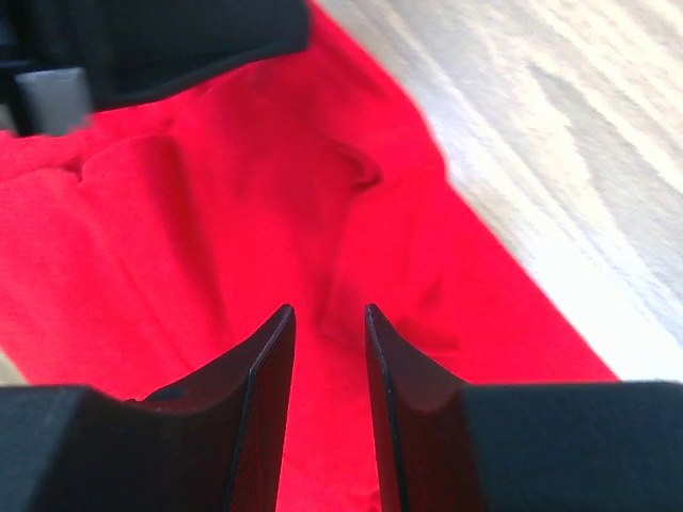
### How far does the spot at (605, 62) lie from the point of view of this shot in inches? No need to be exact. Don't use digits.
Six inches.

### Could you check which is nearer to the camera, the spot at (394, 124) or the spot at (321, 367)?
The spot at (394, 124).

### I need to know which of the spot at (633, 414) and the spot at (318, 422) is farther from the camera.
The spot at (318, 422).

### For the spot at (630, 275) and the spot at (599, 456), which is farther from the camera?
The spot at (630, 275).

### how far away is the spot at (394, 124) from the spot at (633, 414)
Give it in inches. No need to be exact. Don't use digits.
Six inches.

